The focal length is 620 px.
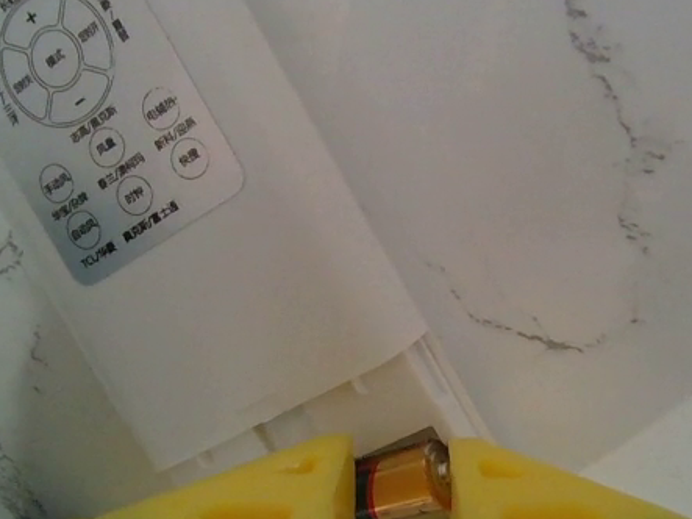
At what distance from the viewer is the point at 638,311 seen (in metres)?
0.095

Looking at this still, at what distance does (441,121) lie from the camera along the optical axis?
0.322ft

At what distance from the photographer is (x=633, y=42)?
8.8 cm

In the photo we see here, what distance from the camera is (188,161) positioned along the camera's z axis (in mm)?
93

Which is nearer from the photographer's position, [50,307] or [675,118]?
[675,118]

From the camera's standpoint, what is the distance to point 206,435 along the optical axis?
10.2 cm

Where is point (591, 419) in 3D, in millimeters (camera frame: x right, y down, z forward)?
(41, 27, 100)

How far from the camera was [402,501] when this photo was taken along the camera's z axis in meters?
0.090

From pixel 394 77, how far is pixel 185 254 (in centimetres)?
4.3

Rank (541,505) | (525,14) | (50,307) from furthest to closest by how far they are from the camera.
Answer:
(50,307) > (525,14) > (541,505)

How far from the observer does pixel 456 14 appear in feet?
0.309

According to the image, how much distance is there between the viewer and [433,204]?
0.101 meters

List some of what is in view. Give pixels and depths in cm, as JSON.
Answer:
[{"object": "white remote control", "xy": [208, 241], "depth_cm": 9.5}]

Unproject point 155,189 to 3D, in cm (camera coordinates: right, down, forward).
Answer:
(-2.9, -1.1, 9.5)

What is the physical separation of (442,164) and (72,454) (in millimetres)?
97

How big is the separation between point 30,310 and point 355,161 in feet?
0.246

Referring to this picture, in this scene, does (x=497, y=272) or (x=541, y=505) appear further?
(x=497, y=272)
